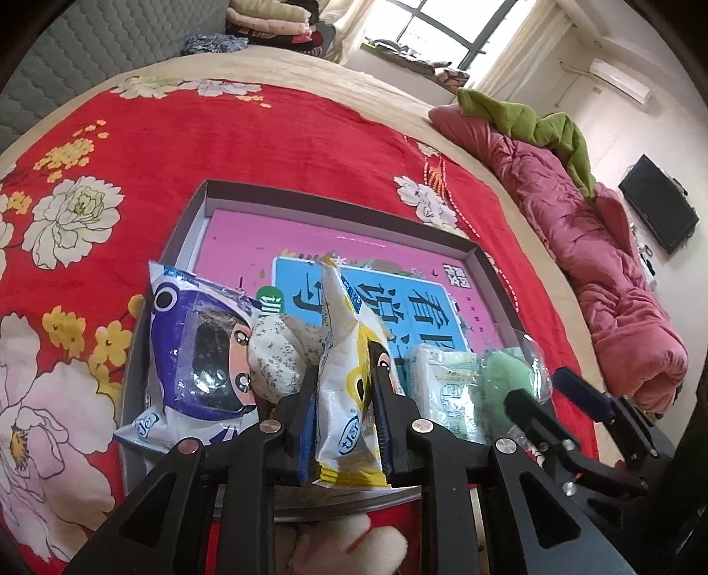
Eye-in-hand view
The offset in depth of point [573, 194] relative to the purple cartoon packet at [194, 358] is 21in.
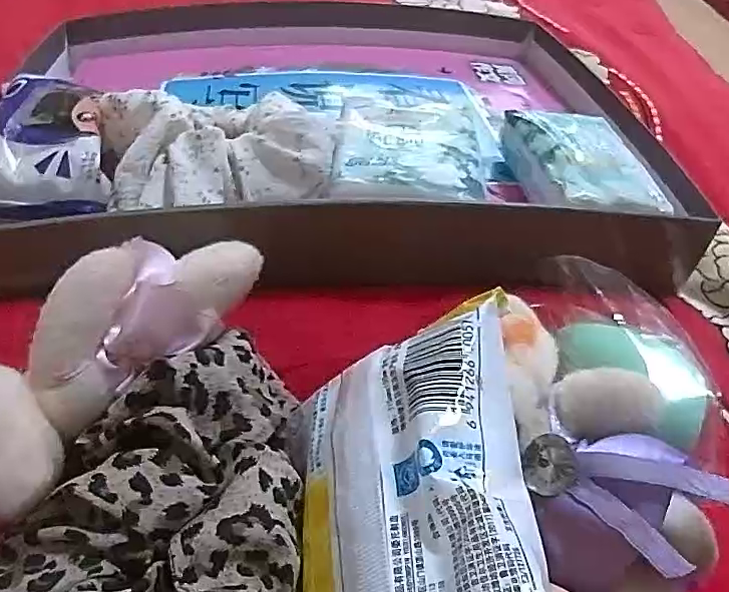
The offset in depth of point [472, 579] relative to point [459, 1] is -14in.
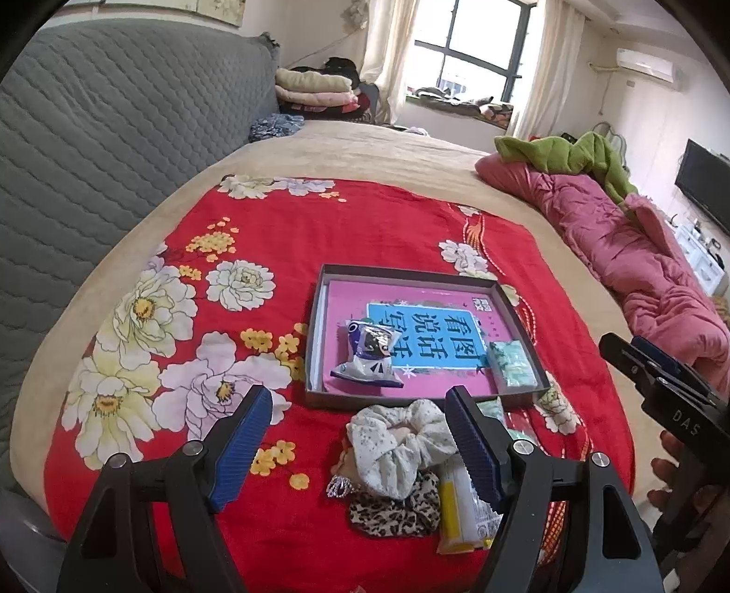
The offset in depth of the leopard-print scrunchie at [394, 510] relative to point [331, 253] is -12in.
